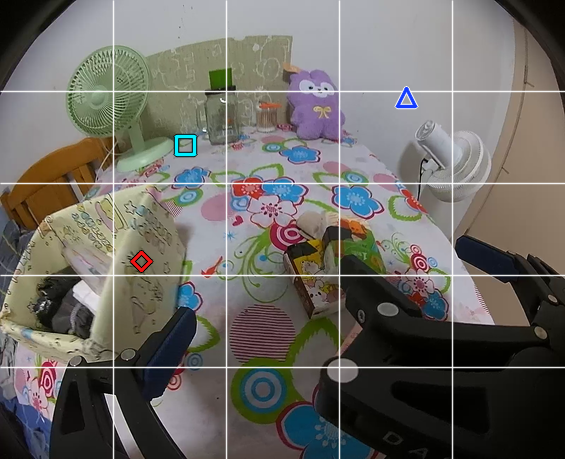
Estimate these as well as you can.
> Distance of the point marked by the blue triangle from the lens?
roughly 52.4 centimetres
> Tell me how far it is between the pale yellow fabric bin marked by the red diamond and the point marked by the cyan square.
roughly 46.5 centimetres
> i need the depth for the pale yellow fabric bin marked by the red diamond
roughly 13.5 centimetres
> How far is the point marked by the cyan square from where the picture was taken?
roughly 47.9 centimetres
